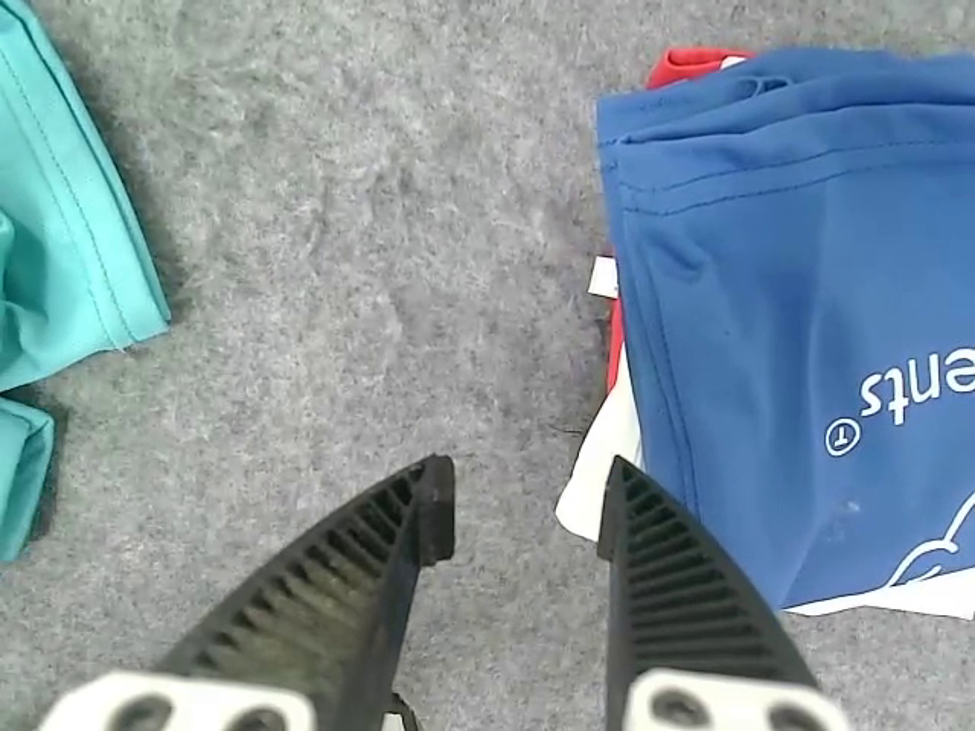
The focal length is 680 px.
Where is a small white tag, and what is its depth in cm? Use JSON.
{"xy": [604, 285], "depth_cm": 25.3}
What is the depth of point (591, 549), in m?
0.279
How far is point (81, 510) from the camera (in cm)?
25.6
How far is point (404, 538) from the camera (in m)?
0.109
